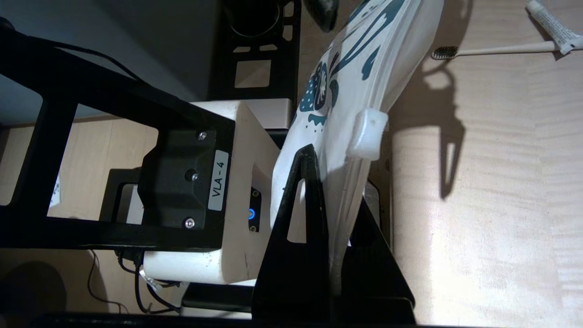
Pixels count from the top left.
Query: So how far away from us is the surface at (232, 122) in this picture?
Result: 21.3 cm
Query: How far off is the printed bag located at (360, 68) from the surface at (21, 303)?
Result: 177.8 cm
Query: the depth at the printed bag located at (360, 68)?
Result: 8.5 cm
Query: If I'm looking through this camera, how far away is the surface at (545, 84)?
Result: 30.1 cm
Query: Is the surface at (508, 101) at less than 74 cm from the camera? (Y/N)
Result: Y
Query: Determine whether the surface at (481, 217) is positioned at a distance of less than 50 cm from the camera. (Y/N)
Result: Y
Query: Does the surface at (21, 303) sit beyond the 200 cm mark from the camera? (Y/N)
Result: N
